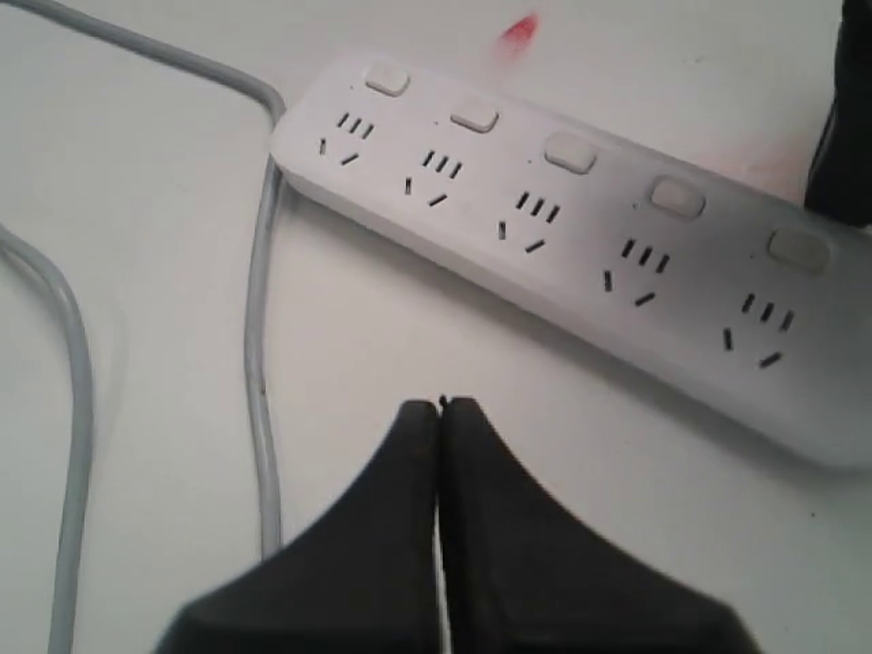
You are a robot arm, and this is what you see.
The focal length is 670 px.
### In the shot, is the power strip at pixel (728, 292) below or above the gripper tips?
above

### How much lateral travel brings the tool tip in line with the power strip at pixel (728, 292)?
right by 9.3 centimeters

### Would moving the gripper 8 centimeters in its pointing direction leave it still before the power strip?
yes

